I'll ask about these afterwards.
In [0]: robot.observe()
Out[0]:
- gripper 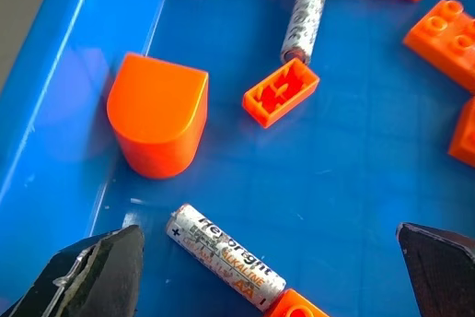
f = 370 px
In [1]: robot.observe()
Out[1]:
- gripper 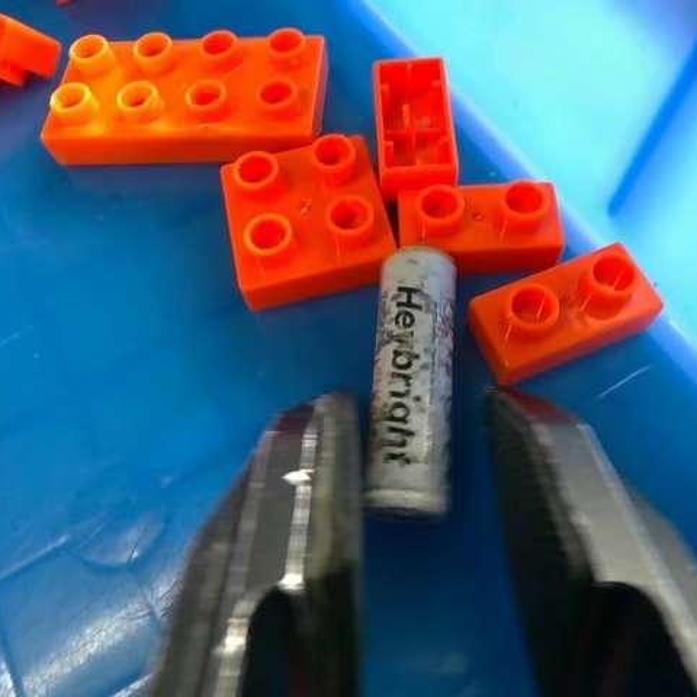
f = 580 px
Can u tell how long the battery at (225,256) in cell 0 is My estimate is 46 millimetres.
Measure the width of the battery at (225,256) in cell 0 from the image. roughly 13 millimetres
